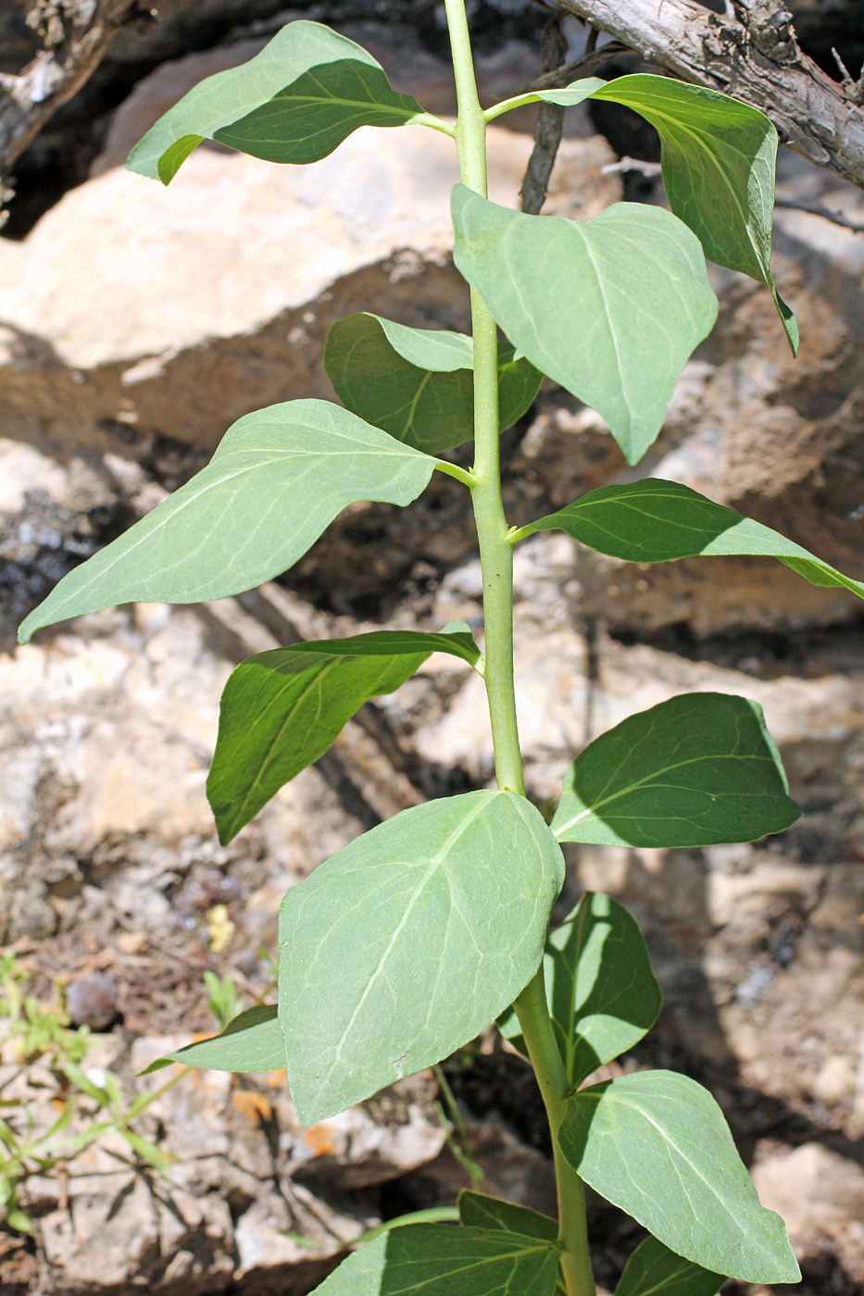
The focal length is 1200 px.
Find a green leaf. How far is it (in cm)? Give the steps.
Position in the image: (244, 509)
Edges: (18, 630), (392, 440)
Apparent span = √((392 − 18)² + (630 − 440)²) = 419 px
True span ≈ 6.6 cm
Distance from the camera = focal length × true span / apparent span = 1200 × 6.6 / 419 = 18.9 cm
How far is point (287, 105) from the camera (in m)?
0.229
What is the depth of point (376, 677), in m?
0.255
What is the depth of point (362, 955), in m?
0.181
